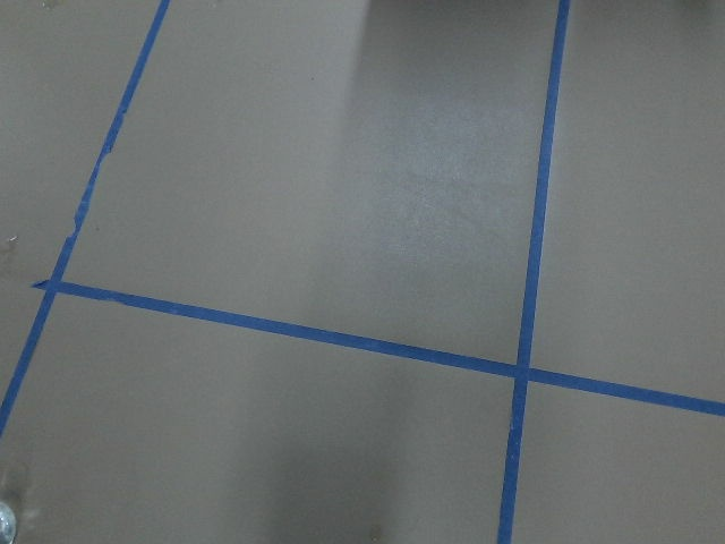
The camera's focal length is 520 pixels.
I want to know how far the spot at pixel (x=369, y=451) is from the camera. 400 millimetres.
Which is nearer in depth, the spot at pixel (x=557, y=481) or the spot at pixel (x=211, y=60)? The spot at pixel (x=557, y=481).
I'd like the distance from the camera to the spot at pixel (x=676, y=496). 381 millimetres.
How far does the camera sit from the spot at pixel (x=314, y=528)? 386 millimetres.
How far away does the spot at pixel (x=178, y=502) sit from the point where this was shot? 395 millimetres.
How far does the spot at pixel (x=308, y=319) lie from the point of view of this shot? 433 millimetres.
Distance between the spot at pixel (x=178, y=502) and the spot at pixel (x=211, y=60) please 400 millimetres.
